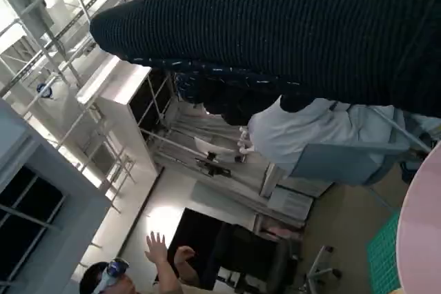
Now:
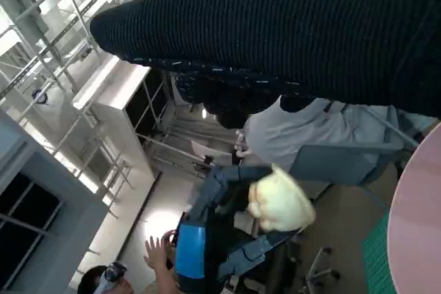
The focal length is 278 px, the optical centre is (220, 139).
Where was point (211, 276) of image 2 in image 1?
moved
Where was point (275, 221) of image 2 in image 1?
moved
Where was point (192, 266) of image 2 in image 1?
moved
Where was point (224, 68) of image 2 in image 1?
on the gripper
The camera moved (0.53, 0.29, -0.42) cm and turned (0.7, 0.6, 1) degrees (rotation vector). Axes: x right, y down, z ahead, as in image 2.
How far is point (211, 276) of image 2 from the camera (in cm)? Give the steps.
Match in image 1: it moved, so can't triangulate
Estimated depth ≈ 25.2 cm
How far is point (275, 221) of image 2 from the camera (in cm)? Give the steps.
Match in image 1: it moved, so can't triangulate
Estimated depth ≈ 21.3 cm
